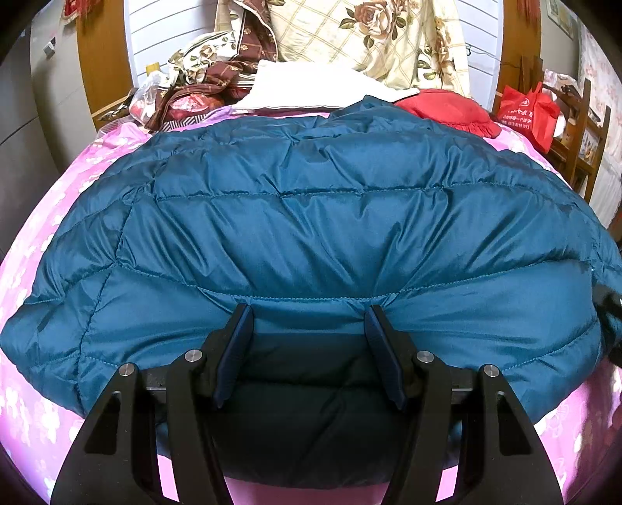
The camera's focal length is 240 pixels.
Relative to the camera, the spot at (x=126, y=218) sits at a depth of 12.4 centimetres.
The spot at (x=148, y=233) appears at a camera distance of 11.8 centimetres.
The direct distance between the spot at (x=148, y=233) and the teal puffer jacket near (x=311, y=217) works out to 9.5 centimetres.
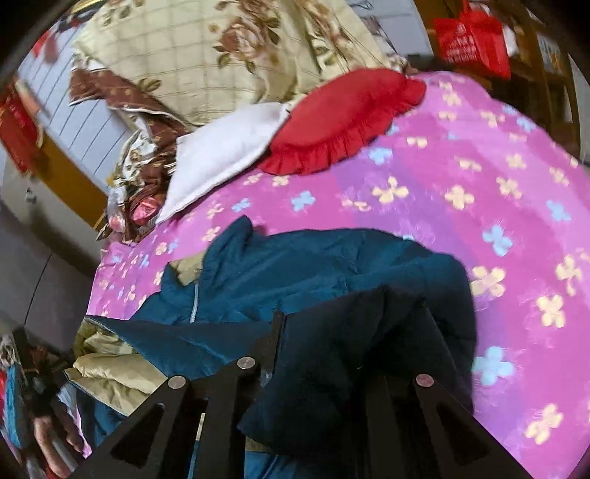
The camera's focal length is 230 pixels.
Relative to the camera, the white pillow near (x=225, y=151) sits at a depth of 47.3 centimetres.
The red pillow near (x=343, y=114) appears at a camera distance of 34.5 centimetres.
The direct distance between the spot at (x=312, y=79) and the spot at (x=474, y=364) works out to 83.8 centimetres.
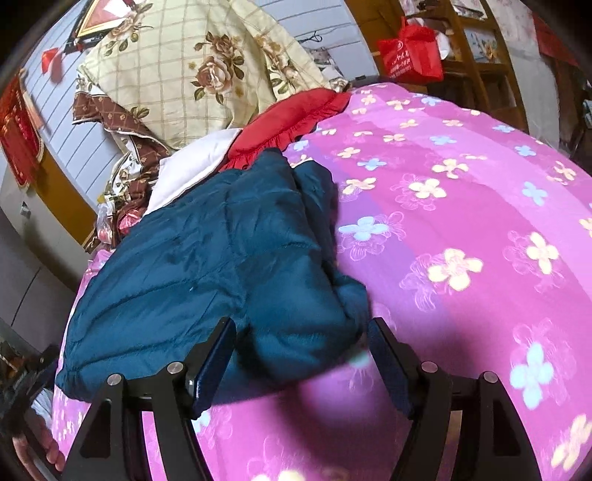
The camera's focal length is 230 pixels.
Relative to the camera, the jacket near (x=207, y=252) sits at a depth of 18.2 centimetres.
The spot at (x=439, y=381) appears at a camera distance of 6.0 centimetres.
The direct distance between the spot at (x=439, y=381) and the jacket near (x=207, y=252) works out to 18.2 centimetres.
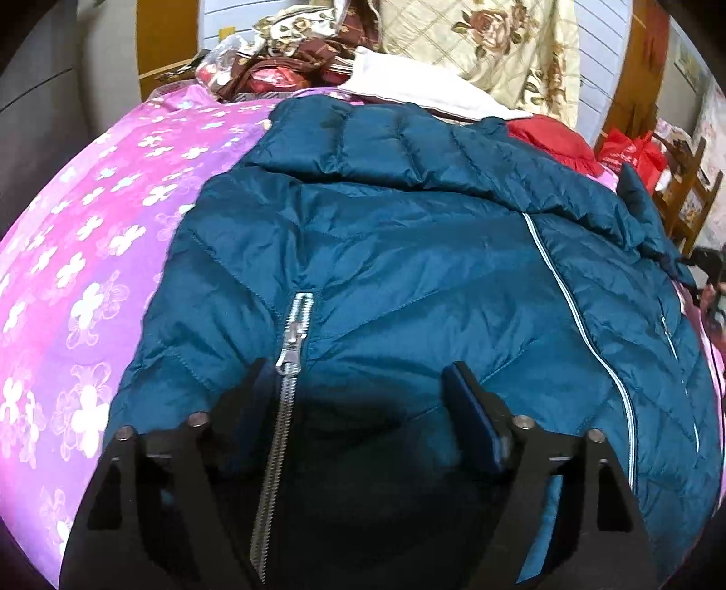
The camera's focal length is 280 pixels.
Relative to the camera, the teal quilted puffer jacket near (x=386, y=254) sits at a depth of 15.1 centimetres.
The spot at (x=412, y=173) appears at a camera distance of 19.8 centimetres.
The direct distance between the spot at (x=162, y=168) and the teal quilted puffer jacket near (x=386, y=254) works out to 31.7 centimetres.
